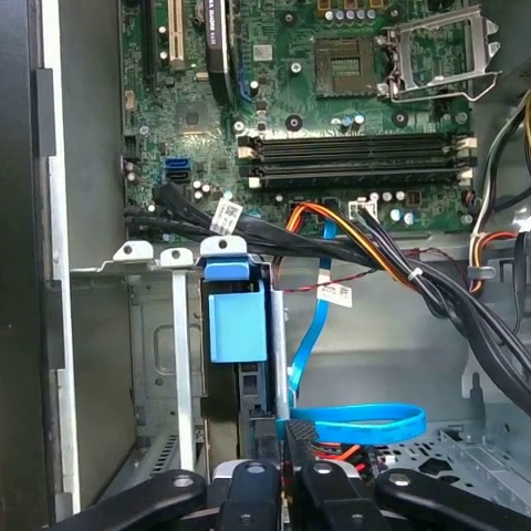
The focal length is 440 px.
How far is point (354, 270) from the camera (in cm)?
27.3
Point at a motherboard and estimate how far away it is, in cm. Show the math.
Location: (261, 105)
Edges: (124, 116), (470, 116)
Apparent size = 470 - 124 = 346 px
True size ≈ 24.3 cm
Depth = focal length * true size / apparent size = 440 * 24.3 / 346 = 30.9 cm
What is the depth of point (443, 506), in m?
0.097
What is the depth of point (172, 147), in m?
0.307
